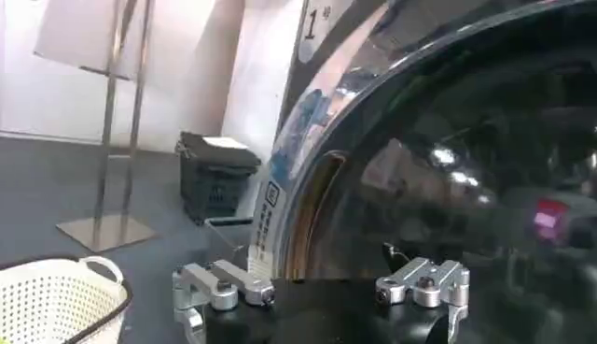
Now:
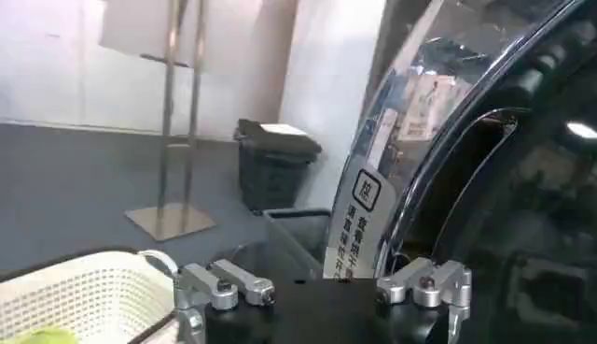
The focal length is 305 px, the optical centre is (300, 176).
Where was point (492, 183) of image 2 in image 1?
[336, 189]
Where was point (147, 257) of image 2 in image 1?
[90, 264]
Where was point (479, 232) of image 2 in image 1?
[331, 218]
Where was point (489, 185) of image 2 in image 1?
[334, 190]
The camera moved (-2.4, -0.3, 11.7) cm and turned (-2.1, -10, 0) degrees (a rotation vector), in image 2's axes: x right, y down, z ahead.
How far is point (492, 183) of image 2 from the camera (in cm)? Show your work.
Match in image 1: (336, 189)
Lens distortion: small
With the camera's turn undone = (336, 189) rotated by (2.1, 10, 0) degrees = (392, 178)
Parallax in x = 392 - 492 = -100 px
Pixels from centre = 392 - 300 = 92 px
Depth = (focal length * move right - pixels from centre * move ahead) / parallax = (305 * (-2.4) - 92 * 11.7) / (-100) = (-732 - 1076.4) / (-100) = -1808.4 / (-100) = 18.1 cm
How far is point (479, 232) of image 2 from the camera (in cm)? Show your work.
Match in image 1: (331, 218)
Lens distortion: small
With the camera's turn undone = (331, 218) rotated by (2.1, 10, 0) degrees = (386, 208)
Parallax in x = 386 - 479 = -93 px
Pixels from centre = 386 - 300 = 86 px
Depth = (focal length * move right - pixels from centre * move ahead) / parallax = (305 * (-2.4) - 86 * 11.7) / (-93) = (-732 - 1006.2) / (-93) = -1738.2 / (-93) = 18.7 cm
